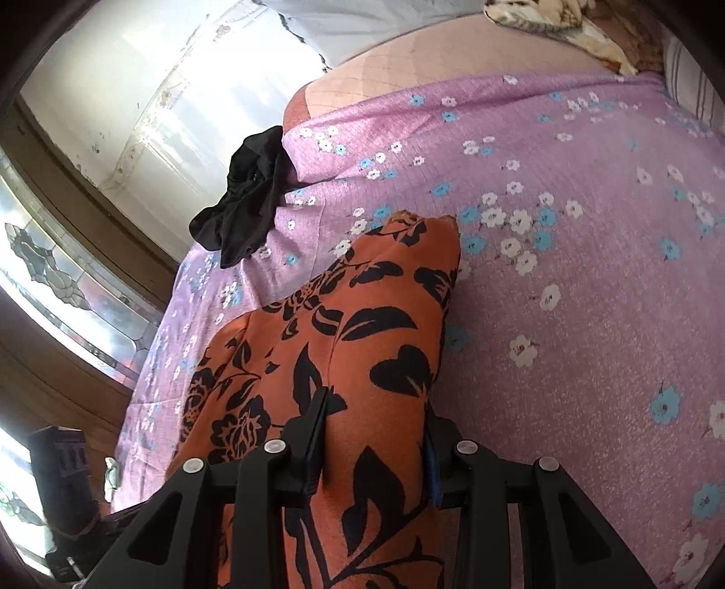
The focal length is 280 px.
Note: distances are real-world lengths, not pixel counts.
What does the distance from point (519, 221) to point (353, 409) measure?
21.0cm

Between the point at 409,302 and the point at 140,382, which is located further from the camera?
the point at 140,382

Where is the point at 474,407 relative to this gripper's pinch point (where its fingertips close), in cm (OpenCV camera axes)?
(6.1, 1.5, 2.0)

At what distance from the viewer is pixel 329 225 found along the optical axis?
1.170 feet

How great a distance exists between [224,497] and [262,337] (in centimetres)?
17.1

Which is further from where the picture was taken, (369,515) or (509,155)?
(509,155)

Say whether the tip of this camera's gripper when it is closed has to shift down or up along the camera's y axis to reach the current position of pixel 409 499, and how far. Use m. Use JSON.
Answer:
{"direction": "down", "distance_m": 0.020}

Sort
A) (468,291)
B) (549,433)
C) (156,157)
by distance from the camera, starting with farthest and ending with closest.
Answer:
(156,157), (468,291), (549,433)

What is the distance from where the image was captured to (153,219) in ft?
3.035

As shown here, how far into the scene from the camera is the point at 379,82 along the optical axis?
36.1 cm

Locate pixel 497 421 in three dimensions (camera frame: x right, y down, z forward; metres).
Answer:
(0.073, 0.057, 0.137)

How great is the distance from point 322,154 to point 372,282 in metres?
0.454

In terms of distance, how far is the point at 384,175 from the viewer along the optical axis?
373mm

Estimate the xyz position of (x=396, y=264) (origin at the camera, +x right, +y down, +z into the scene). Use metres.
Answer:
(0.016, -0.030, 0.151)

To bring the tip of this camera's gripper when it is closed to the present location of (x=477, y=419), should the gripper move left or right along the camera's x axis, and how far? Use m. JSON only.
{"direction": "right", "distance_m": 0.062}

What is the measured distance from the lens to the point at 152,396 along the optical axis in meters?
0.410

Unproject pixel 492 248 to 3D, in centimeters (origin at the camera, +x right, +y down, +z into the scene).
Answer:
(10.2, -5.8, 20.6)

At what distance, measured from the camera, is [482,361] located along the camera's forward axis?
0.162 meters

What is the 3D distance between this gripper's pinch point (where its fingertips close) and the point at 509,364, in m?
0.088

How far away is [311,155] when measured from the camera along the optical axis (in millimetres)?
474

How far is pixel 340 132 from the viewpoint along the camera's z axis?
0.428m

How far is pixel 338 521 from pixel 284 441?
0.104 ft

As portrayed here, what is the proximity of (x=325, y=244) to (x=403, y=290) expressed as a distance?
232 mm

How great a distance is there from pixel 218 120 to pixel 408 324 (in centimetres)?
96.2

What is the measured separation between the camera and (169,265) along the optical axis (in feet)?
3.272

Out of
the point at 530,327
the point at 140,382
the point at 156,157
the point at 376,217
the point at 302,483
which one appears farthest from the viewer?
the point at 156,157

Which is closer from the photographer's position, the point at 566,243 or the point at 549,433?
the point at 549,433
